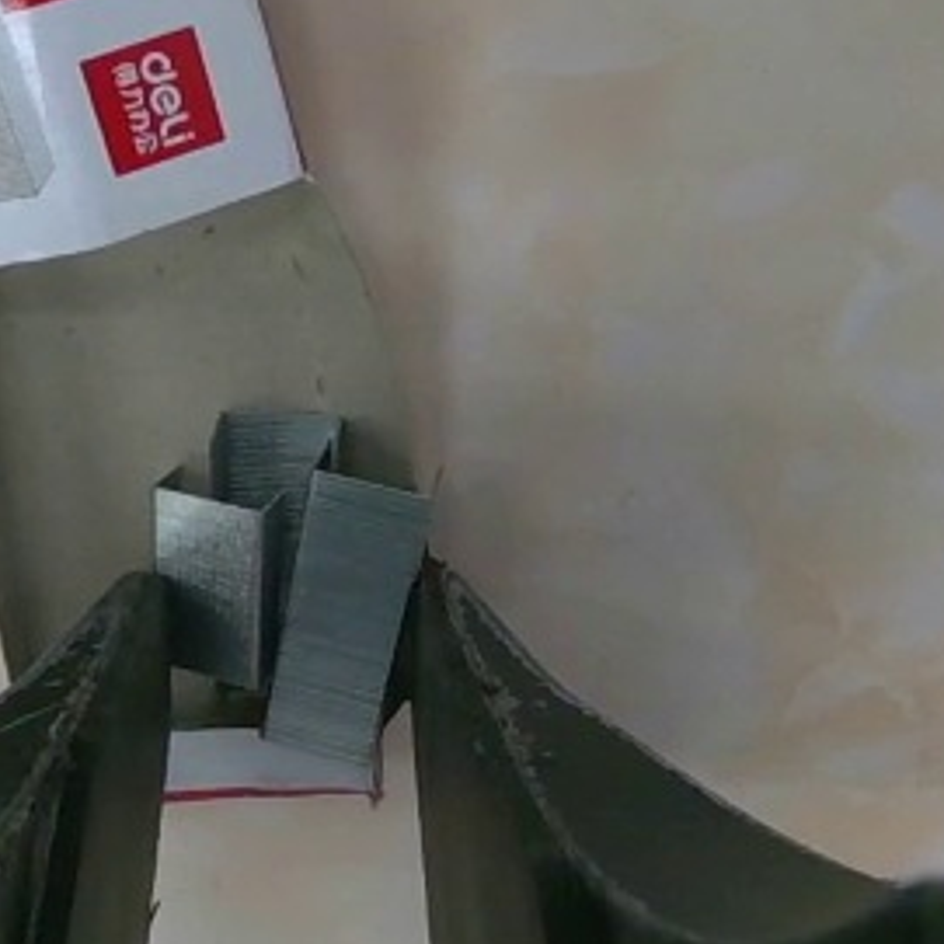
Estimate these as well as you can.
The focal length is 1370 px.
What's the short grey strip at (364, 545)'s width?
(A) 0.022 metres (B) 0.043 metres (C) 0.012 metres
C
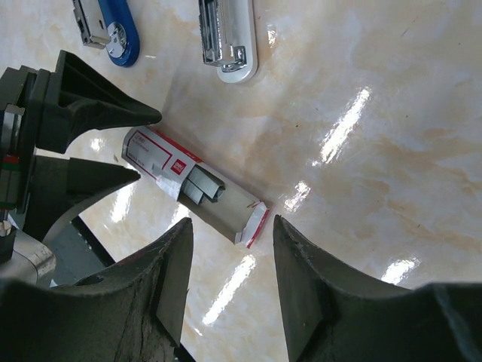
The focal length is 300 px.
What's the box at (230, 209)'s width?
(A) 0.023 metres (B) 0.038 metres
B
